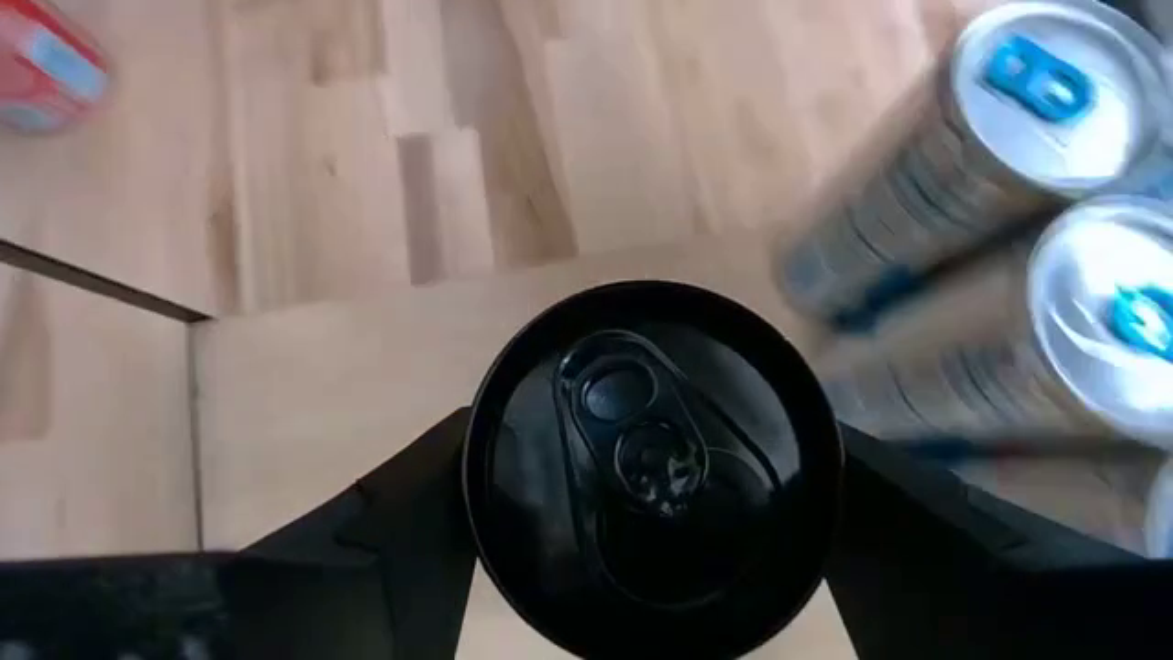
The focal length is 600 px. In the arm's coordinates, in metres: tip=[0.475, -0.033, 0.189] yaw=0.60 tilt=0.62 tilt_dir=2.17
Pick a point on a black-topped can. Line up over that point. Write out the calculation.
Black-topped can: pixel (644, 466)
Where the gripper would land: (656, 430)
Error right in the picture ≈ -0.005 m
Error up in the picture ≈ -0.007 m
Picture right, in the arm's axes = (cos(yaw), sin(yaw)) = (cos(0.60), sin(0.60)) = (0.825, 0.565)
Picture up, in the arm's axes = (-sin(yaw), cos(yaw)) = (-0.565, 0.825)
Move = error right × picture right + error up × picture up = -0.005 × (0.825, 0.565) + (-0.007) × (-0.565, 0.825) = (0.000, -0.009) m
Goal = tip + move = (0.475, -0.033) + (0.000, -0.009) = (0.475, -0.042) m
Length of the move = √(0.000² + (-0.009)²) = 0.009 m
Lined up already (within 0.02 m)? 0.009 < 0.02, so yes
